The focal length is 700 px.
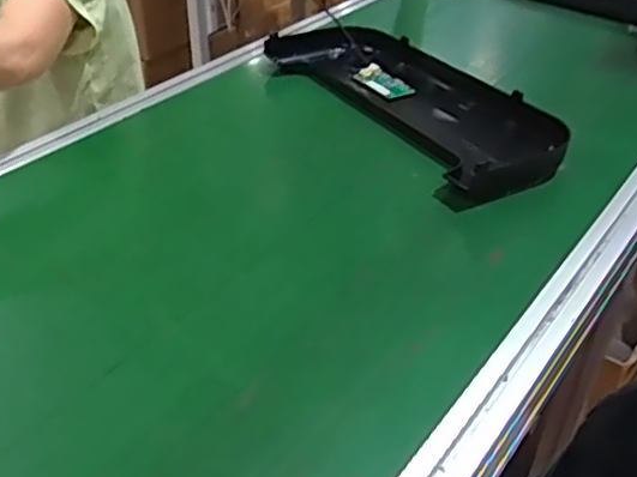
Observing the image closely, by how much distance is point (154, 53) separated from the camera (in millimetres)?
2361

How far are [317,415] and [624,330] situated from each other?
35.40 inches

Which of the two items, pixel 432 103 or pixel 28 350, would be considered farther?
pixel 432 103

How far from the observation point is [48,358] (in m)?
0.58

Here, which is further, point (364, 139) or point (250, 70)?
point (250, 70)

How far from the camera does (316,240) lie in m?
0.73

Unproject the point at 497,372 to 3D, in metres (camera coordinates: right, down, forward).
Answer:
(0.144, 0.109, 0.580)

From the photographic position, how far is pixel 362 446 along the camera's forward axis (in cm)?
52.6

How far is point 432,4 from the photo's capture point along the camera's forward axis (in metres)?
1.51

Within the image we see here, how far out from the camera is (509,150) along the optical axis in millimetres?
887

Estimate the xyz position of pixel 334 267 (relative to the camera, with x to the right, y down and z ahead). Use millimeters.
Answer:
(15, 29, 698)

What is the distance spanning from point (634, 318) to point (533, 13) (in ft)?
2.03

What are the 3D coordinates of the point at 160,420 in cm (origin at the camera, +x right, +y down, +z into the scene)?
(-12.0, 13.8, 52.4)

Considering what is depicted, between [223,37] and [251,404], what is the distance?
187.0 cm

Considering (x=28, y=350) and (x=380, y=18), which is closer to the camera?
(x=28, y=350)

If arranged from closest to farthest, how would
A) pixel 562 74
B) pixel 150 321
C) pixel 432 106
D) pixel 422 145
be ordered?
pixel 150 321 → pixel 422 145 → pixel 432 106 → pixel 562 74

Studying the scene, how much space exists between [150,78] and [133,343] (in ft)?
6.45

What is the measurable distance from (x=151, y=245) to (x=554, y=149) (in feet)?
1.58

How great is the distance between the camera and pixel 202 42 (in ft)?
7.34

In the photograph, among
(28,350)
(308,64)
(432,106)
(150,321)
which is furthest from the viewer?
(308,64)

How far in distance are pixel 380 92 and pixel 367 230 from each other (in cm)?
37.3

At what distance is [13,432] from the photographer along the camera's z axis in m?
0.51

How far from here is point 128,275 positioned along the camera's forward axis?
2.375ft
